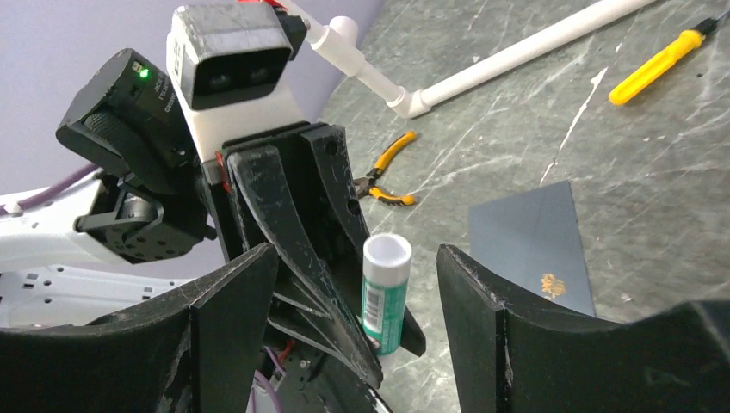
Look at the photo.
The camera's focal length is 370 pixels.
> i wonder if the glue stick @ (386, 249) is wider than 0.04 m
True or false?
False.
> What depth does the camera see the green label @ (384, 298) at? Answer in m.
The depth is 0.152 m.
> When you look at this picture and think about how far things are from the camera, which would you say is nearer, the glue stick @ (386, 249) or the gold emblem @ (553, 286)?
The glue stick, I think.
